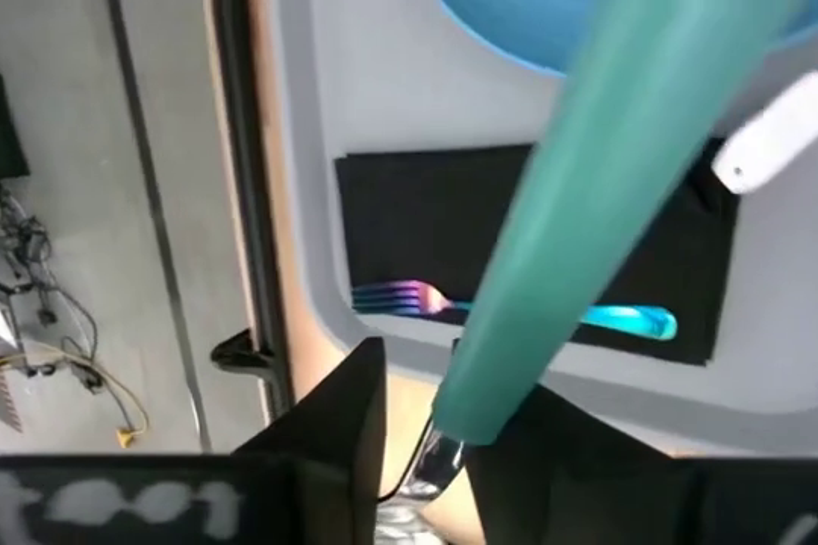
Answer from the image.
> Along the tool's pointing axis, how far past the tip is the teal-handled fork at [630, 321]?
156 mm
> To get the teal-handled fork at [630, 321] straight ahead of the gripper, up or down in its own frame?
down
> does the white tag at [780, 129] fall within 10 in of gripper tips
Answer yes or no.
yes
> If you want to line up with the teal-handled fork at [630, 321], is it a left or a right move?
right
